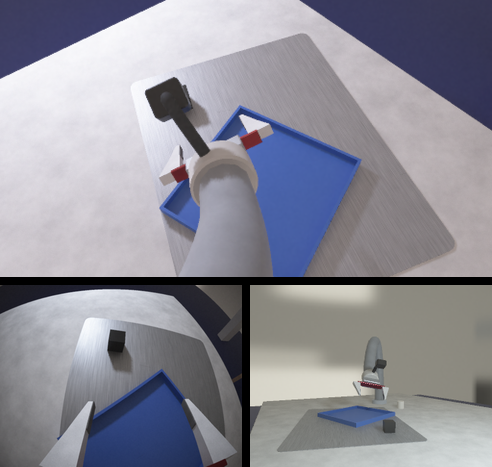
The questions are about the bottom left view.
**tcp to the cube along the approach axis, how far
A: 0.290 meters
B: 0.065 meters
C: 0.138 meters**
C: 0.138 meters

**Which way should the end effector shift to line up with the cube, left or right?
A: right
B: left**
B: left

